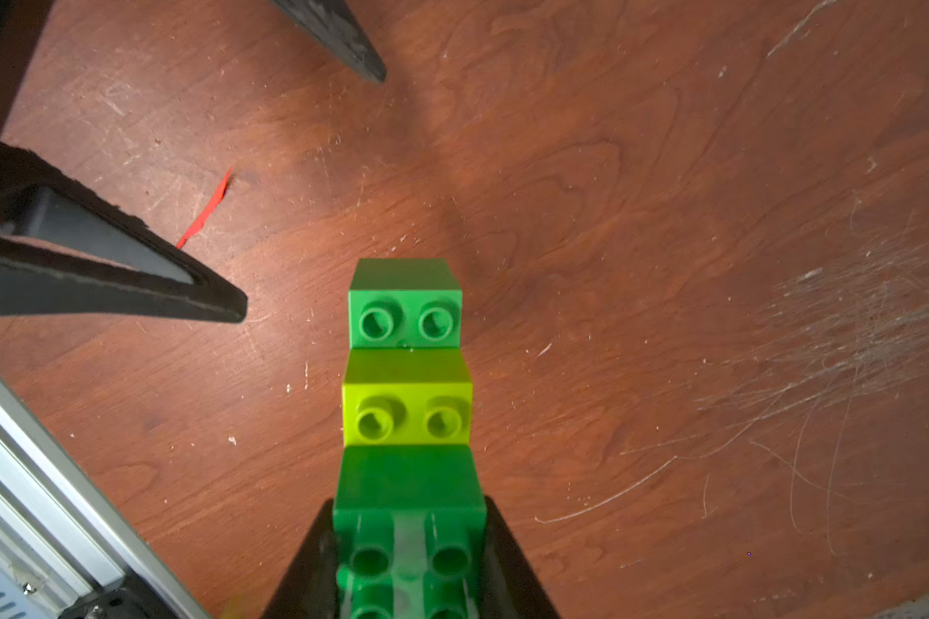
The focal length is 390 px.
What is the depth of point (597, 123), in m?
0.218
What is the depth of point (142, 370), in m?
0.251
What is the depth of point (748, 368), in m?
0.277
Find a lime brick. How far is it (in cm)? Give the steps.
Location: (407, 387)
Opposite edges: (342, 397), (471, 397)
Apparent size = 471 - 342 = 129 px
Physical size ~ 3.2 cm
Depth = focal length * physical size / apparent size = 390 * 3.2 / 129 = 9.7 cm
